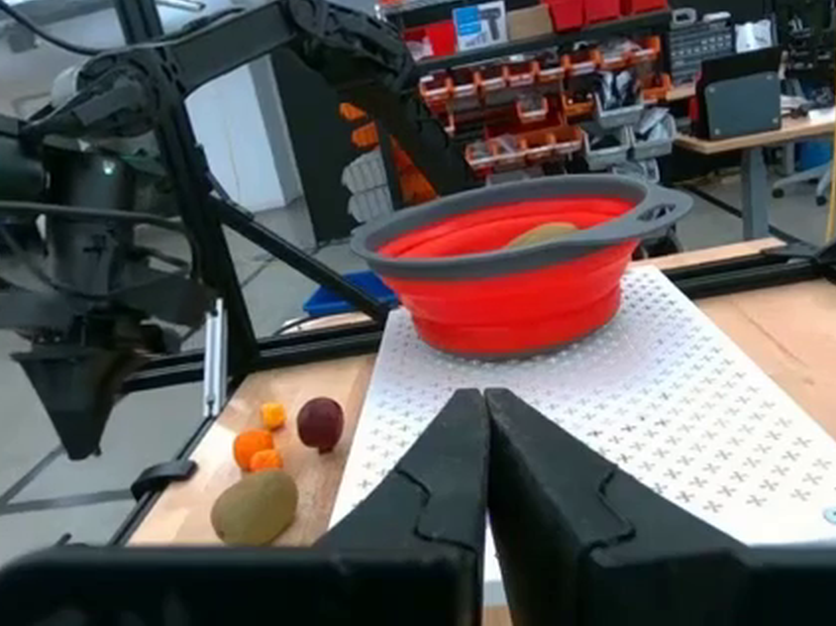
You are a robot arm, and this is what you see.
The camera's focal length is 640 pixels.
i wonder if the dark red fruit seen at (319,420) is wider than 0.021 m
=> yes
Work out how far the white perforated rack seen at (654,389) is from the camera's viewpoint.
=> around 33.4 cm
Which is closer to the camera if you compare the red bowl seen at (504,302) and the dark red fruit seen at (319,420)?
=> the red bowl
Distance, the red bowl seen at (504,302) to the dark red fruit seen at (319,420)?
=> around 29.8 cm
